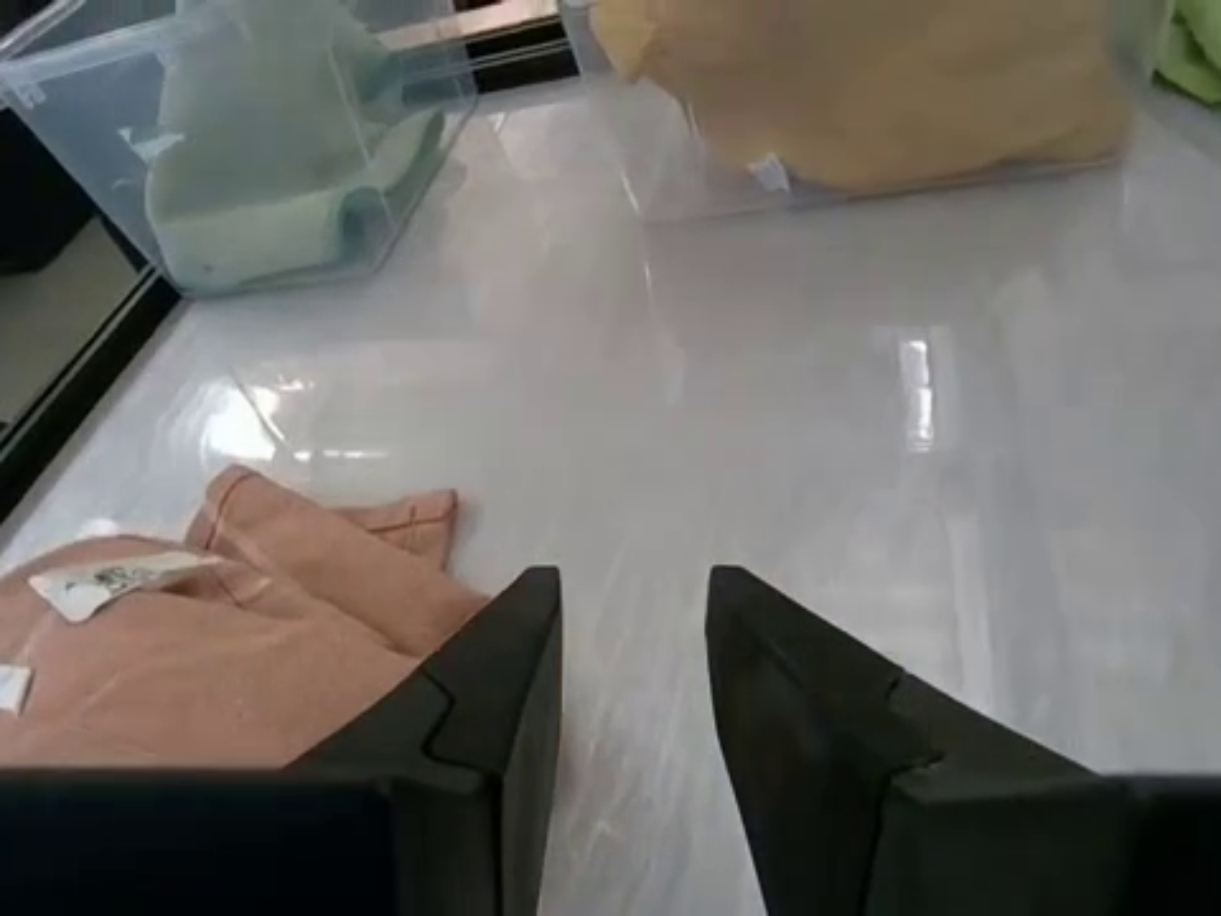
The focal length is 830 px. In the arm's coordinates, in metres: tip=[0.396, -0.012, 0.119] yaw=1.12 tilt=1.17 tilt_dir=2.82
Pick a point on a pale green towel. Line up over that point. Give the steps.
Pale green towel: at (268, 153)
Where the gripper would land: (769, 913)
Error right in the picture ≈ -0.176 m
Error up in the picture ≈ 0.331 m
Picture right, in the arm's axes = (cos(yaw), sin(yaw)) = (cos(1.12), sin(1.12)) = (0.436, 0.900)
Picture up, in the arm's axes = (-sin(yaw), cos(yaw)) = (-0.900, 0.436)
Move = error right * picture right + error up * picture up = -0.176 * (0.436, 0.900) + 0.331 * (-0.900, 0.436) = (-0.375, -0.014) m
Target = tip + move = (0.396, -0.012) + (-0.375, -0.014) = (0.021, -0.026) m
Length of the move = sqrt((-0.375)^2 + (-0.014)^2) = 0.375 m
Already lined up (within 0.02 m)? 0.375 >= 0.02, so no
